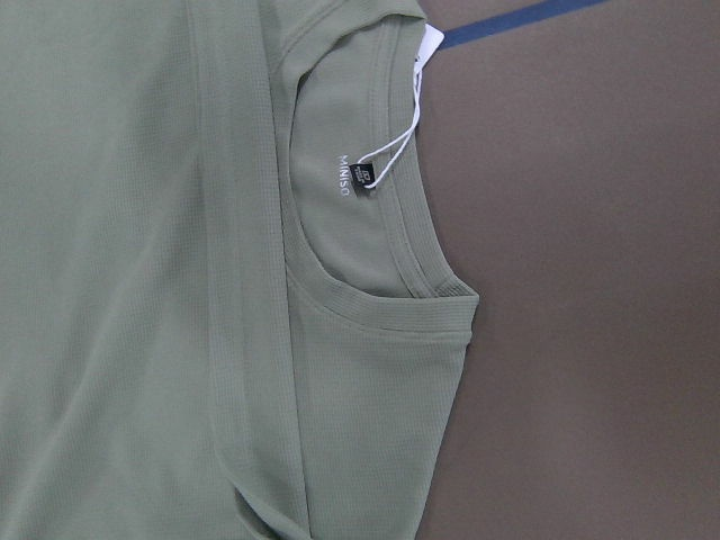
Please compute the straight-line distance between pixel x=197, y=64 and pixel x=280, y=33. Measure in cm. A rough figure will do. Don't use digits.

Six centimetres.

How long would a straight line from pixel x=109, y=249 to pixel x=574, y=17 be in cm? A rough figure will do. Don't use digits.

Thirty centimetres.

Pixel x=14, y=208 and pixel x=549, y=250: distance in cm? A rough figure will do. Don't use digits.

Thirty-four centimetres.

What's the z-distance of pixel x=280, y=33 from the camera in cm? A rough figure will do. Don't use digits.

Thirty-one centimetres.

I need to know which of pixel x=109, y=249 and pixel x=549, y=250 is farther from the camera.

Pixel x=109, y=249.

